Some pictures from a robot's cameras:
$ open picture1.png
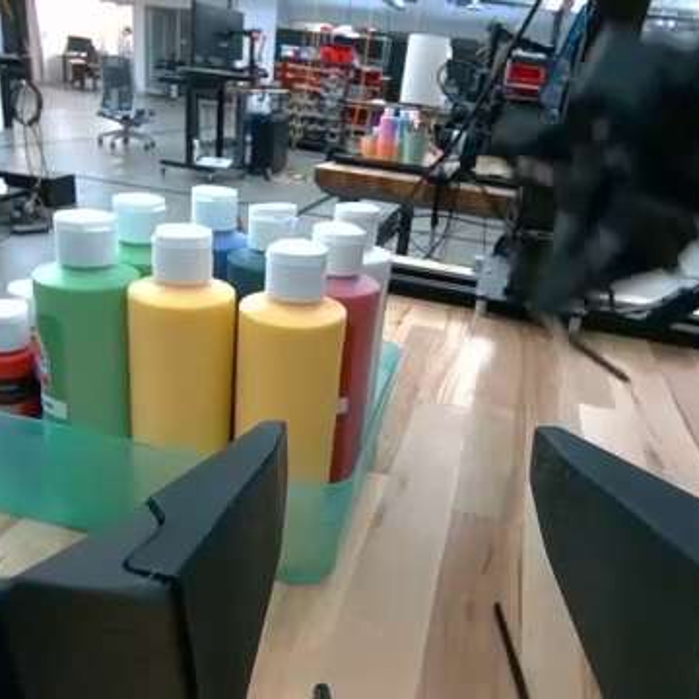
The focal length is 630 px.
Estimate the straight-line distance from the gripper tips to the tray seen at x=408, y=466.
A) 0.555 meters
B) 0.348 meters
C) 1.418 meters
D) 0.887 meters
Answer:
B
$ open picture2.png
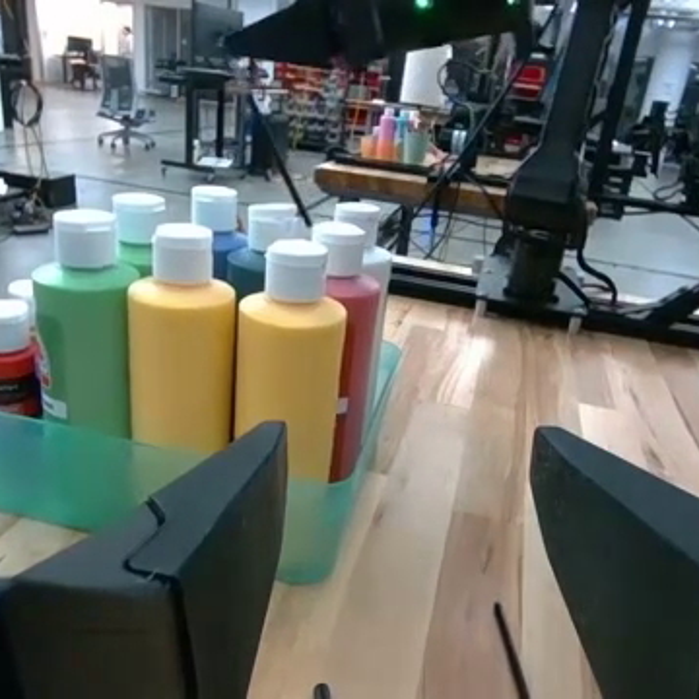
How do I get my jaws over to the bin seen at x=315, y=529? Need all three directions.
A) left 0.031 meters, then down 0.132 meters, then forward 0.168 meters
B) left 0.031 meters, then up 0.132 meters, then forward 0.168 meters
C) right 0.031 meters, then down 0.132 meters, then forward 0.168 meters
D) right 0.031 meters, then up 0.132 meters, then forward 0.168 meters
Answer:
A
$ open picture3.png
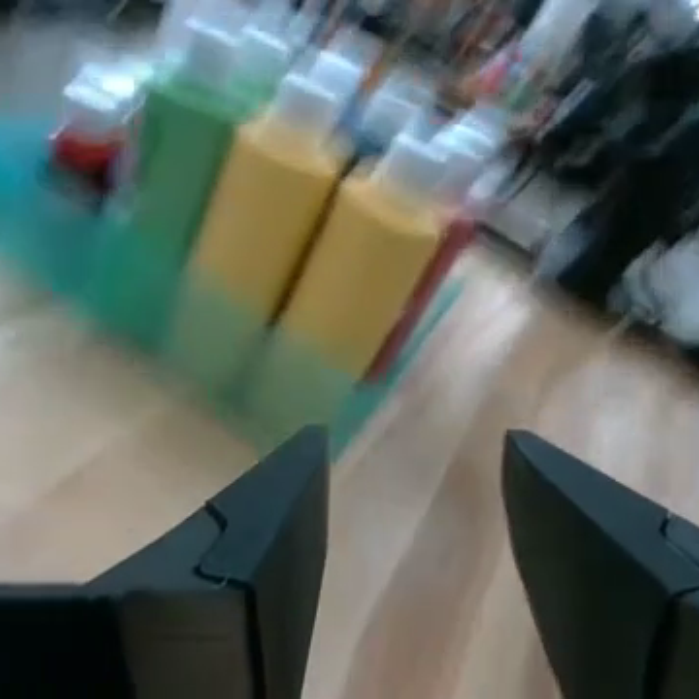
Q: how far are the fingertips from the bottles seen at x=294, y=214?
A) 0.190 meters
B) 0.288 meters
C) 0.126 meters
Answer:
A
